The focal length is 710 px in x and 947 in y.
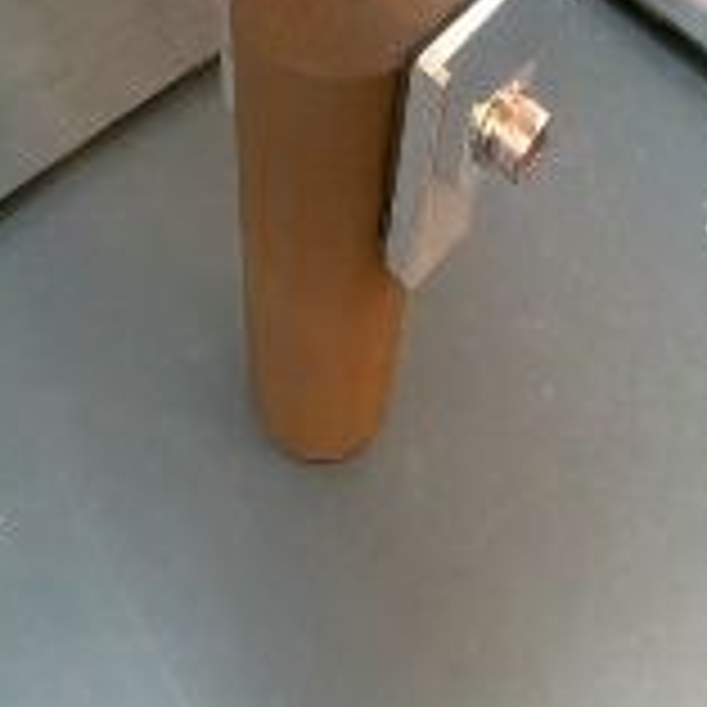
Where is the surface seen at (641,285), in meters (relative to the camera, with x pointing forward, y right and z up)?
(0.234, 0.092, 0.017)

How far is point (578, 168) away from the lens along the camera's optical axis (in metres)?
0.25

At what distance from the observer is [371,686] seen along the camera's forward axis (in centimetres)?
17.5

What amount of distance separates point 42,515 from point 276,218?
0.309ft

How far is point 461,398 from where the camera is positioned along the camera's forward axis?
0.21m

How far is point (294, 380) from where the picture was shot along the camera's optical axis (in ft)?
0.59

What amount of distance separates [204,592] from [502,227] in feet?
0.43

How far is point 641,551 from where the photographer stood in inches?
7.73

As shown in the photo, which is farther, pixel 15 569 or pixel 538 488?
pixel 538 488

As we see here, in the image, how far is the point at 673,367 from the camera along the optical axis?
0.728ft

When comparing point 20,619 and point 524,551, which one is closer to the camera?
point 20,619

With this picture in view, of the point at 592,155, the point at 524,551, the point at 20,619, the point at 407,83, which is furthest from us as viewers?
the point at 592,155

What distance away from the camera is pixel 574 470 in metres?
0.20

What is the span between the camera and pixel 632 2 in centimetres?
29.3

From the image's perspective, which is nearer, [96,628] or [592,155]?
[96,628]

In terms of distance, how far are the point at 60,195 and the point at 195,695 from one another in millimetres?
131

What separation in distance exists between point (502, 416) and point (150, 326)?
0.347 feet

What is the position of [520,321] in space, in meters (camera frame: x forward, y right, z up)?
(0.224, 0.051, 0.008)

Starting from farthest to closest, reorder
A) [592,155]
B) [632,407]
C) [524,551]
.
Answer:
[592,155] > [632,407] > [524,551]

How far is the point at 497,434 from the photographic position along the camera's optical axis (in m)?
0.21

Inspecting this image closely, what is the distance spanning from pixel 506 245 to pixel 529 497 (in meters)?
0.07

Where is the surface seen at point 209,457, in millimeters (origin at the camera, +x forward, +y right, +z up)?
(195, -40, -21)

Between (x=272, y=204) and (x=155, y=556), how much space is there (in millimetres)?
82
